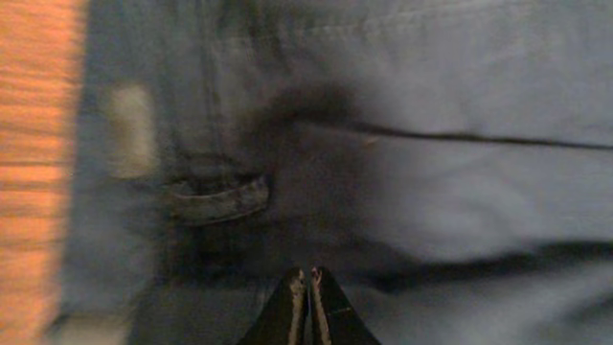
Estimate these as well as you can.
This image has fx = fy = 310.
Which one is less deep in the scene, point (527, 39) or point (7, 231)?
point (7, 231)
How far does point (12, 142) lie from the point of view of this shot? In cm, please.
12.3
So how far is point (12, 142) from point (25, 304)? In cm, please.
6.4
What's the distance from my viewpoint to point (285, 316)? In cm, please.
6.6
